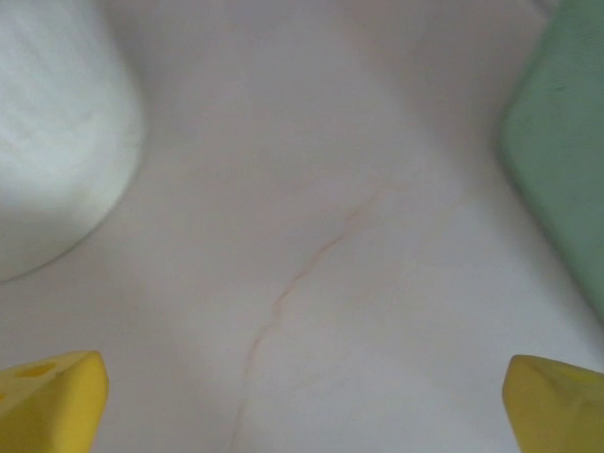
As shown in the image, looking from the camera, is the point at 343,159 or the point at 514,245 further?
the point at 343,159

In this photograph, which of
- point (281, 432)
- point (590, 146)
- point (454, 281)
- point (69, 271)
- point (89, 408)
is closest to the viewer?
point (89, 408)

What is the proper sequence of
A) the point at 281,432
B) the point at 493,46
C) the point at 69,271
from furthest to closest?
the point at 493,46 > the point at 69,271 > the point at 281,432

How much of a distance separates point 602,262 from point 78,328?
30.0 cm

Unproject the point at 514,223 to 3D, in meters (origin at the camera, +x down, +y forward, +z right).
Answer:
(-0.002, 0.252, 0.133)

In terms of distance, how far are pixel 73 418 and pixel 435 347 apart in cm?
19.2

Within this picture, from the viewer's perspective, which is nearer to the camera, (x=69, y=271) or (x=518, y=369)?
(x=518, y=369)

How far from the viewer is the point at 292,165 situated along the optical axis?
280 mm

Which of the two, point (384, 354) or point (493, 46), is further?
point (493, 46)

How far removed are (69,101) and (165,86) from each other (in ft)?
0.396

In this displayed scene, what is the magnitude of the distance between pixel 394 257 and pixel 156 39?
26.7 centimetres

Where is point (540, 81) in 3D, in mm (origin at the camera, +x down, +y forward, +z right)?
(-76, 211, 125)

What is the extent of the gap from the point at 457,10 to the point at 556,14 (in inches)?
5.86

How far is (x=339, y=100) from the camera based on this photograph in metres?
0.299

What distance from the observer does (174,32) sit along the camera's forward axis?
1.117ft

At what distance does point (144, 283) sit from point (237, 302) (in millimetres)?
62

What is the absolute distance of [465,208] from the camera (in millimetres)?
258

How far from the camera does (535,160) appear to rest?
0.767 ft

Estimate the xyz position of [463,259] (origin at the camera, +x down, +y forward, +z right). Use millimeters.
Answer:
(20, 245, 98)

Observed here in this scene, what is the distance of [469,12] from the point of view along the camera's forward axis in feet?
1.059

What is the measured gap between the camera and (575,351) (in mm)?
221

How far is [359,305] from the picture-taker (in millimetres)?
240

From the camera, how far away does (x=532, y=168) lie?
0.239m
